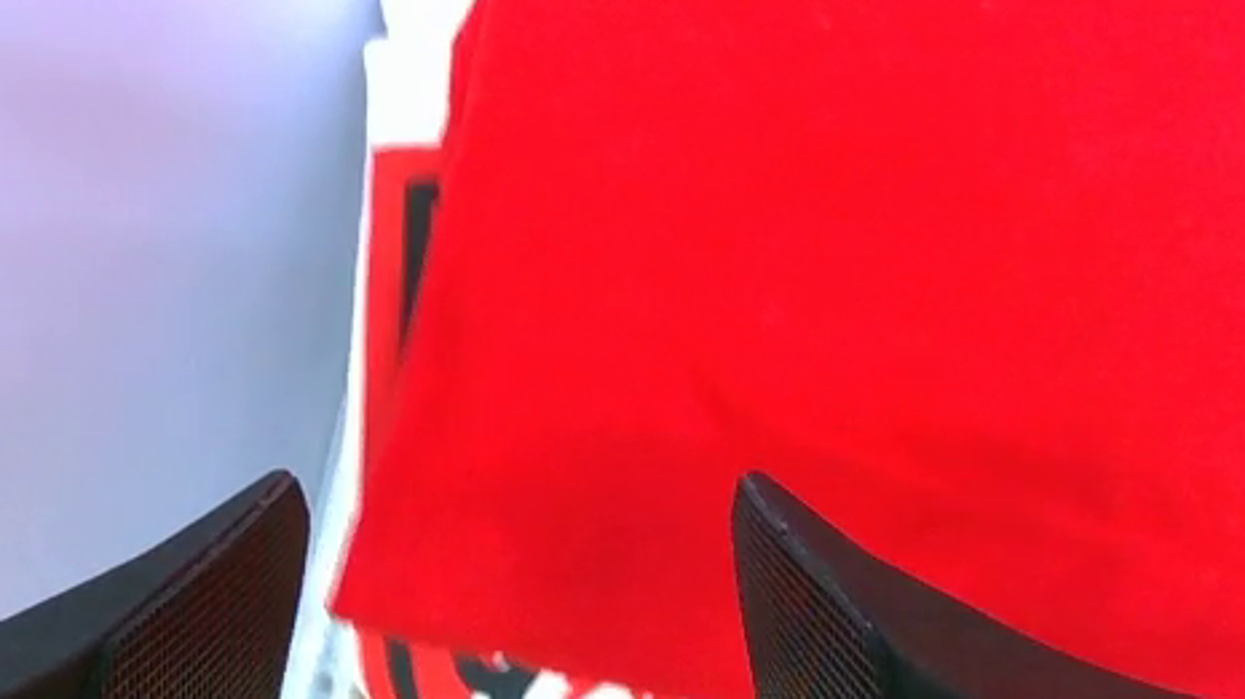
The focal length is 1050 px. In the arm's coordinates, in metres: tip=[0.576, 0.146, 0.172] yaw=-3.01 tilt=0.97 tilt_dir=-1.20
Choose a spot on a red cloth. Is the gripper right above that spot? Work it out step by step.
Red cloth: pixel (935, 175)
Where the gripper would land: (673, 466)
Gap right in the image ~ 0.059 m
Gap up in the image ~ 0.066 m
Image right, in the arm's axes = (cos(yaw), sin(yaw)) = (cos(-3.01), sin(-3.01)) = (-0.991, -0.131)
Image up, in the arm's axes = (-sin(yaw), cos(yaw)) = (0.131, -0.991)
Move = gap right * image right + gap up * image up = 0.059 * (-0.991, -0.131) + 0.066 * (0.131, -0.991) = (-0.050, -0.073) m
Target = tip + move = (0.576, 0.146) + (-0.050, -0.073) = (0.526, 0.073) m
Length of the move = sqrt((-0.050)**2 + (-0.073)**2) = 0.088 m
Lined up (within 0.02 m)? 0.088 >= 0.02, so no
